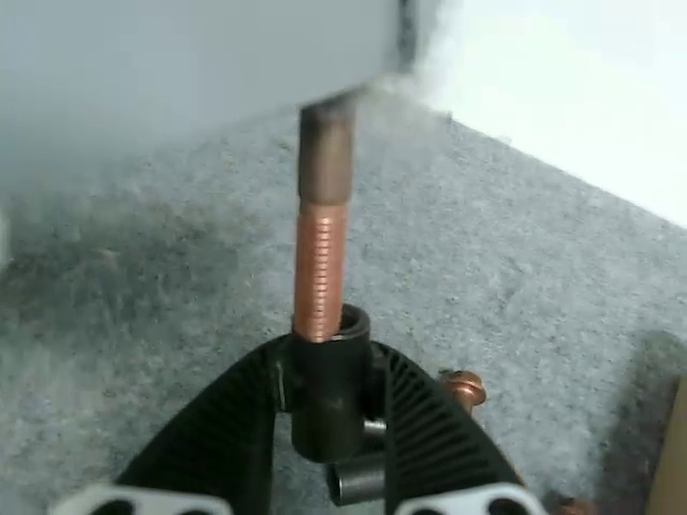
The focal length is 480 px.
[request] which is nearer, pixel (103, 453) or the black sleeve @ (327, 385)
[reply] the black sleeve @ (327, 385)
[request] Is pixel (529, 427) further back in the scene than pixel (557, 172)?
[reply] no
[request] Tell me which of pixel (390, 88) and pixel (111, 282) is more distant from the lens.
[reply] pixel (390, 88)
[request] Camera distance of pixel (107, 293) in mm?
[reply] 242 mm
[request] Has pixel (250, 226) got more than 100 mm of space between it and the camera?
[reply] yes
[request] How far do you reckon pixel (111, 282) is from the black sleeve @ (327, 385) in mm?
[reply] 182 mm
